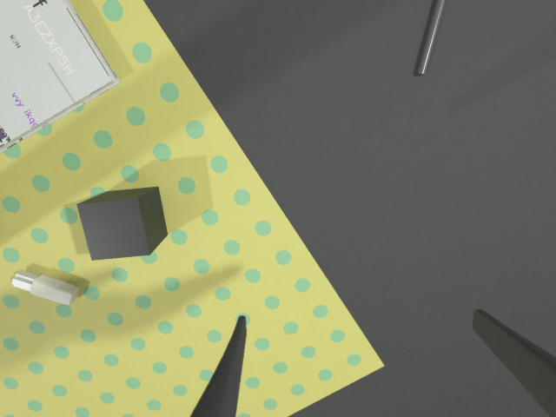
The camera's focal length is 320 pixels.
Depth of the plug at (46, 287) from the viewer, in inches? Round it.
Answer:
about 10in
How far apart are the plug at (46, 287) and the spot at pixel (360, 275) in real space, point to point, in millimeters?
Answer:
about 255mm
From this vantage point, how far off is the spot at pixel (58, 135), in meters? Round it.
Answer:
about 0.23m
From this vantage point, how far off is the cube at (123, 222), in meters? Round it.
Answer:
about 0.21m
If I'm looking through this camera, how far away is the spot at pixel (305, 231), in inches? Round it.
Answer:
about 10in
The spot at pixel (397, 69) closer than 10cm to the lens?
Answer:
no
